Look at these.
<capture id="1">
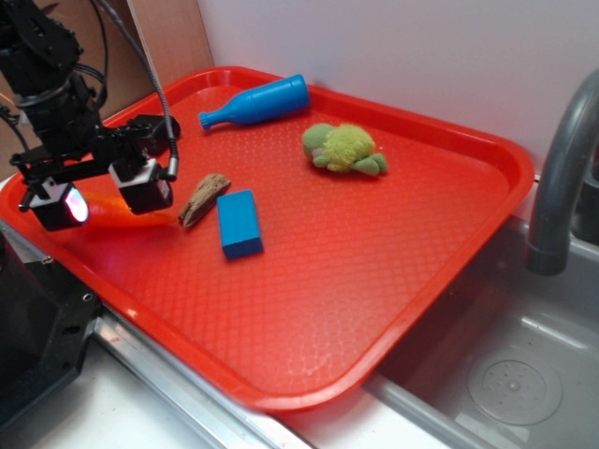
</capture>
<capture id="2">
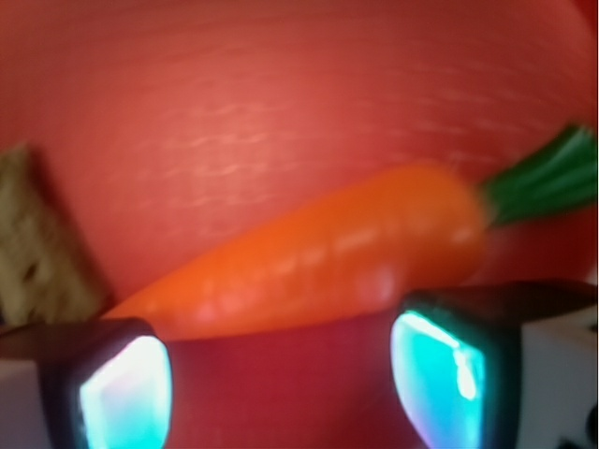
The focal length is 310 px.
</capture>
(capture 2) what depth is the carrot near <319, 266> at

About 7.0cm.

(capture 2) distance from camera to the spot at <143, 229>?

About 8.7cm.

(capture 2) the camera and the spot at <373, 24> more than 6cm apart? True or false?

True.

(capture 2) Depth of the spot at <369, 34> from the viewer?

About 8.3cm.

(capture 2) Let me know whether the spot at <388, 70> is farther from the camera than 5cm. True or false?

True.

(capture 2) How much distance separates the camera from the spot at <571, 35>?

About 8.1cm.

